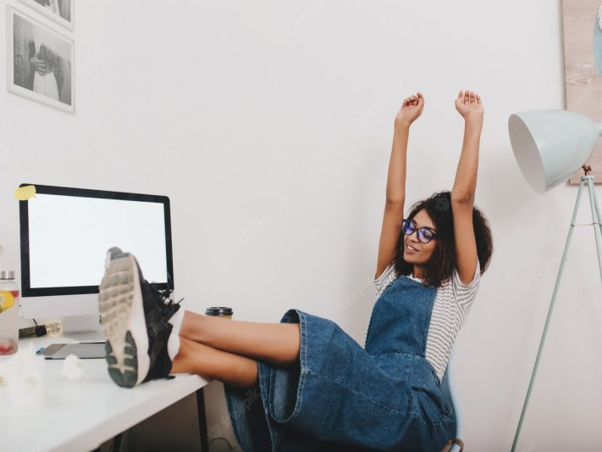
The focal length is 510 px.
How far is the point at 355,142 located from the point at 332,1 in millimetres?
582

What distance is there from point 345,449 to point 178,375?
41 cm

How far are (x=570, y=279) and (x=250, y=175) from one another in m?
1.24

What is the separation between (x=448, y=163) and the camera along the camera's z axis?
6.08 ft

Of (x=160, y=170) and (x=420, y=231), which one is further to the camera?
(x=160, y=170)

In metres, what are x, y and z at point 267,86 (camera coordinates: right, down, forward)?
(-0.13, -0.57, 2.06)

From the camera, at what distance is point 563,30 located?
1.76 m

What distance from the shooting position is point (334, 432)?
106 cm

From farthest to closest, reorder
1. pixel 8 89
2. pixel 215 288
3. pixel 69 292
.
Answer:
1. pixel 215 288
2. pixel 8 89
3. pixel 69 292

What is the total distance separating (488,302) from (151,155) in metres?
1.48

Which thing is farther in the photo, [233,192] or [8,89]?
[233,192]

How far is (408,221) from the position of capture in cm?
162

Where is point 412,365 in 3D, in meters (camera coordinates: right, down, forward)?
(0.29, 0.36, 1.29)

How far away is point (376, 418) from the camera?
3.52 feet

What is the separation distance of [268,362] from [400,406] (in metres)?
0.30

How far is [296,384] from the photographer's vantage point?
1102 millimetres

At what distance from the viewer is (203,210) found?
6.86ft

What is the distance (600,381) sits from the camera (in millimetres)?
1696

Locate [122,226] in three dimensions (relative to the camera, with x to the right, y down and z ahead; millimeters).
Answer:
(-558, 3, 1584)

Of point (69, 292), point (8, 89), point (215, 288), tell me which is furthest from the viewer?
point (215, 288)

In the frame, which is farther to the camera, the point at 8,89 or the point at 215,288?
the point at 215,288

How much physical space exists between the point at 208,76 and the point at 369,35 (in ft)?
2.24

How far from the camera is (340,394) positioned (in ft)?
3.43
